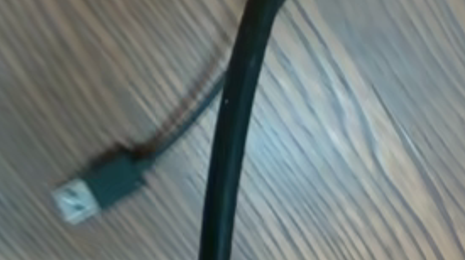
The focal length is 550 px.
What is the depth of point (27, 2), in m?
0.178
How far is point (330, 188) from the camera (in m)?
0.207
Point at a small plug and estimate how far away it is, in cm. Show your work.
Location: (110, 181)
Endpoints: (59, 213), (138, 161)
Apparent size = sqrt((138 - 59)^2 + (213 - 161)^2) = 95 px
True size ≈ 3.4 cm
Distance from the camera = focal length * true size / apparent size = 550 * 3.4 / 95 = 19.7 cm
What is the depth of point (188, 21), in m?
0.187
